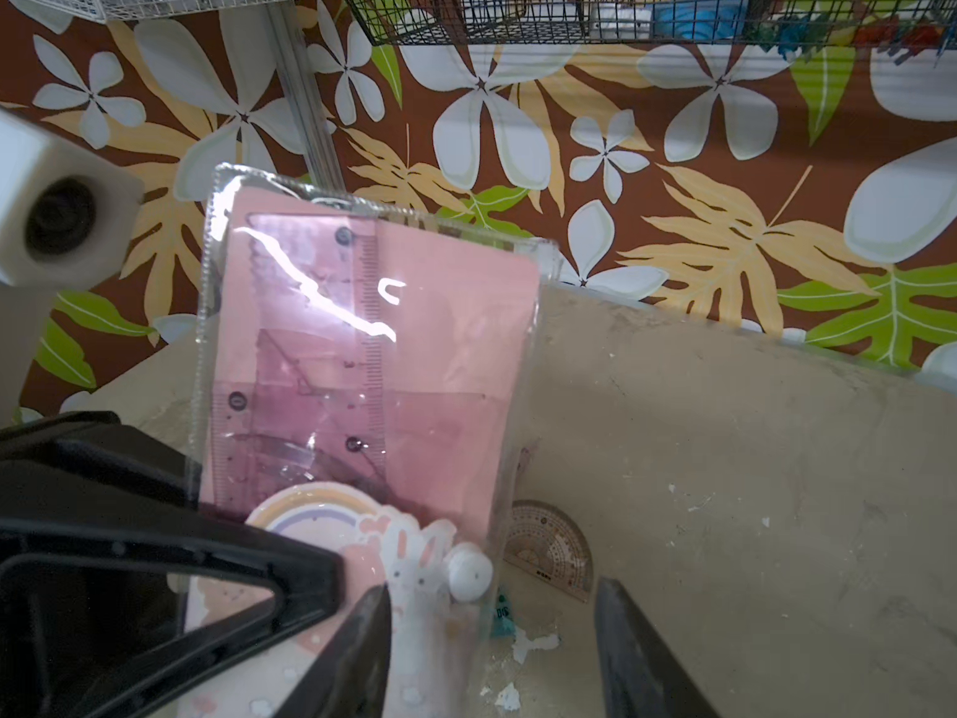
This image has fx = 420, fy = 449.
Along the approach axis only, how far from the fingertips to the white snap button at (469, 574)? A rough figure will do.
1 cm
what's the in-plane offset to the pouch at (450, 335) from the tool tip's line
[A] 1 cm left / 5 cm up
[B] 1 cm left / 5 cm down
A
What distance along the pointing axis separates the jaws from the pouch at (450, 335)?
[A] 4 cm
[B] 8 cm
A
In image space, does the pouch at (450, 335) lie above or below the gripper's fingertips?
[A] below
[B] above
B
